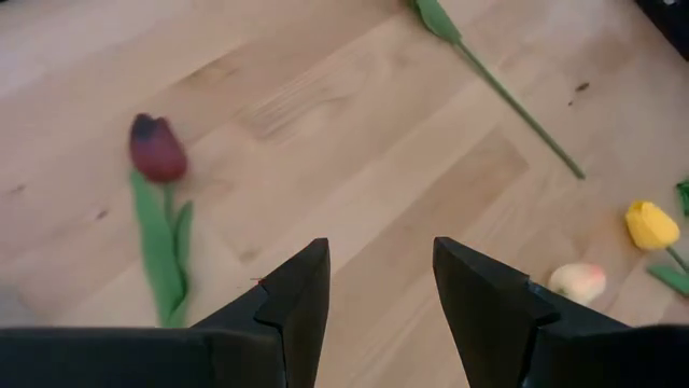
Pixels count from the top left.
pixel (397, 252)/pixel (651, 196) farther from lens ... pixel (651, 196)
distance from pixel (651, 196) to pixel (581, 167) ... 88 mm
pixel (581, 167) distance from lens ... 340 mm
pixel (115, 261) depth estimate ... 227 mm
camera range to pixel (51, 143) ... 233 mm
